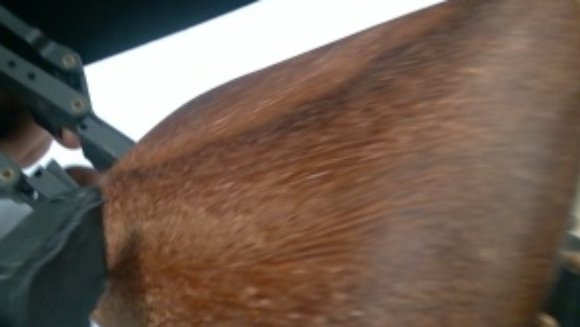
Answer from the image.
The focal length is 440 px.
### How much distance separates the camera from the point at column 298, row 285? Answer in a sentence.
The depth of the point at column 298, row 285 is 2.6 inches.

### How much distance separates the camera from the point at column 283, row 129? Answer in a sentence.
The depth of the point at column 283, row 129 is 3.4 inches.

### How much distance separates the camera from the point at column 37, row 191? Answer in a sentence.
The depth of the point at column 37, row 191 is 6.0 inches.

